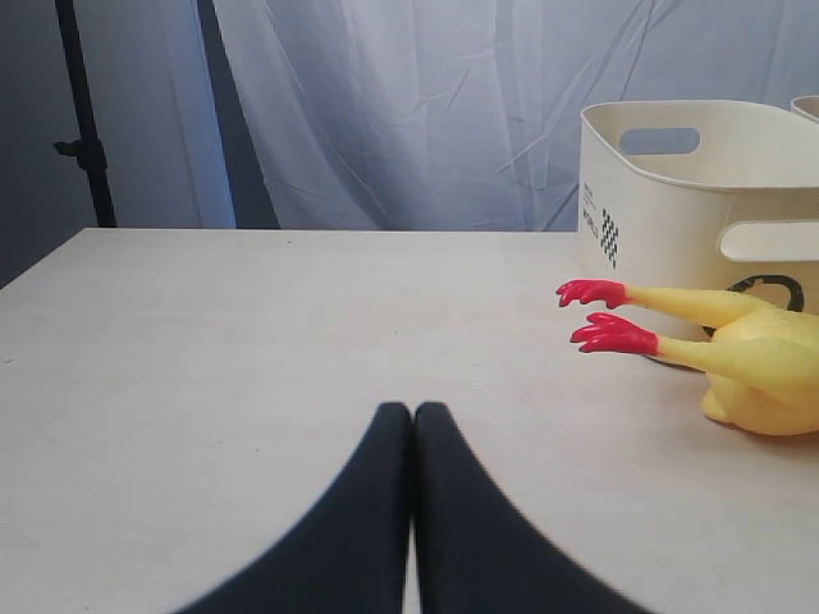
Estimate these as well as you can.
In image coordinates where x increases rightward, what sign, positive or negative, does the horizontal displacement from the chicken to the red feet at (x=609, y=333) have?
Answer: Negative
Does nudging the chicken toward the left edge of the picture mean closing in on the red feet sideways?
Answer: Yes
